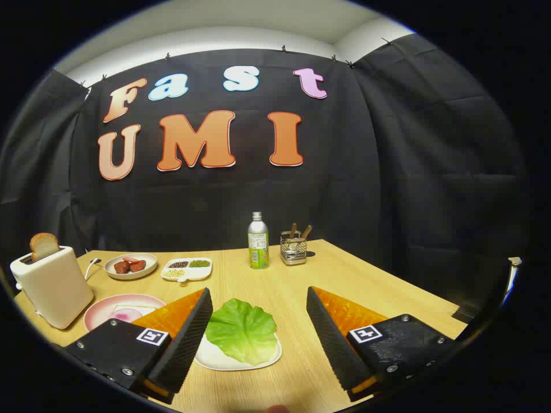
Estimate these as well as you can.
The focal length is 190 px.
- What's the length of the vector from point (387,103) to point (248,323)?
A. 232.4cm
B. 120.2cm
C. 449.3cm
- B. 120.2cm
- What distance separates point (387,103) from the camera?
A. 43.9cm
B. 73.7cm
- B. 73.7cm
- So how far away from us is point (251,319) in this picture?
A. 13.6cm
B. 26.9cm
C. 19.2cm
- B. 26.9cm
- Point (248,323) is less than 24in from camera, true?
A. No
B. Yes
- B. Yes
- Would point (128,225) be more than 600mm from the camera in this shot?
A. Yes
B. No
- A. Yes
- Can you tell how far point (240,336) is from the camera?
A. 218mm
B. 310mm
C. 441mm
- A. 218mm
